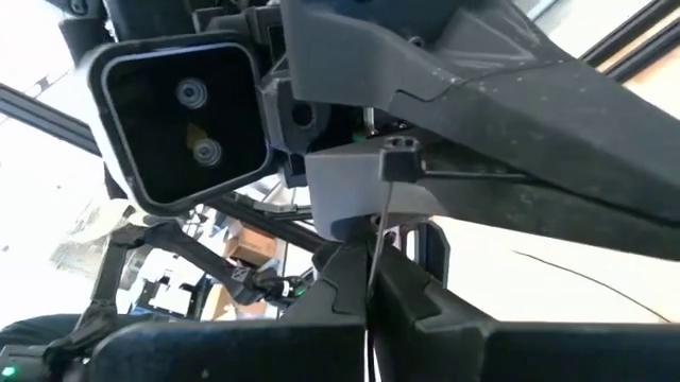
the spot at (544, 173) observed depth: 62 millimetres
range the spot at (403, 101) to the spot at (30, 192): 3857 millimetres
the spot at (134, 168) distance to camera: 103 millimetres
